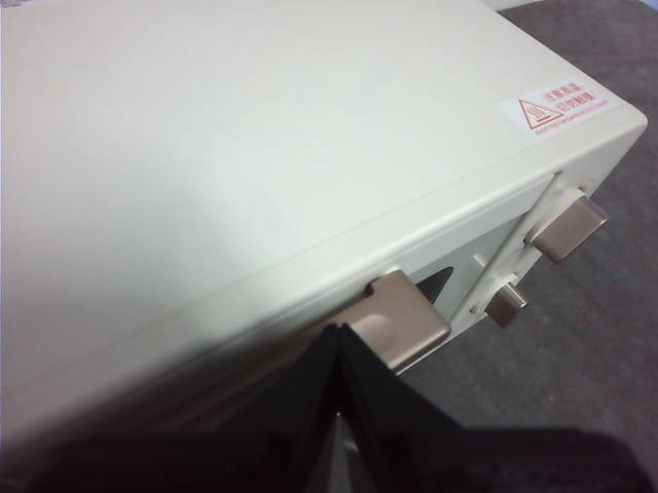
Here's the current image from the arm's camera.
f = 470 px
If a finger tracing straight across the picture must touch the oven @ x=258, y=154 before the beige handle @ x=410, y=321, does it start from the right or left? Left.
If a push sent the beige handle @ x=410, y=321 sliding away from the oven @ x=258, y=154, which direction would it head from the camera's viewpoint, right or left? Right.
